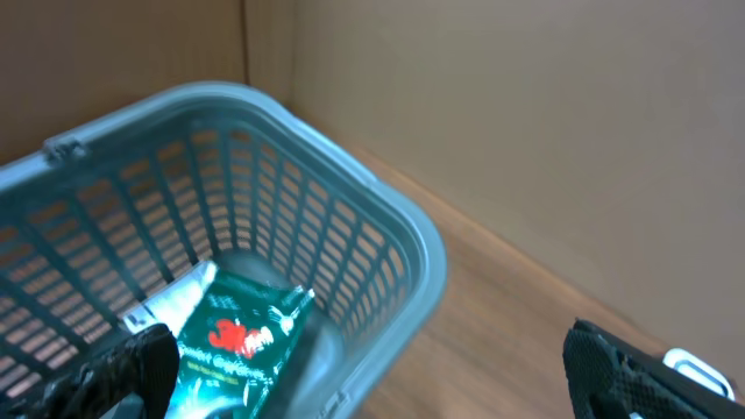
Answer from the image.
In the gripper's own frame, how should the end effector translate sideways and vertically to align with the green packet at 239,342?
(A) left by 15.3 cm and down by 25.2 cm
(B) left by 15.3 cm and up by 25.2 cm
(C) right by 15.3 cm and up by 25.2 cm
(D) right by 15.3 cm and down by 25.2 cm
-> (A)
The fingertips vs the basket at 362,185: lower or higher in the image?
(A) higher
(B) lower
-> (B)
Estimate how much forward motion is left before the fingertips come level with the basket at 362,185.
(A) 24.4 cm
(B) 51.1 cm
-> (A)
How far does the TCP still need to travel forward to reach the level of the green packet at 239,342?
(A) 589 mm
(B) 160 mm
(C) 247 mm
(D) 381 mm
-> (C)
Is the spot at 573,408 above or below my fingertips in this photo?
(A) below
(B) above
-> (A)
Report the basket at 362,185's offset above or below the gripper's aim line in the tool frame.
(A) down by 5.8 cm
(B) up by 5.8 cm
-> (A)
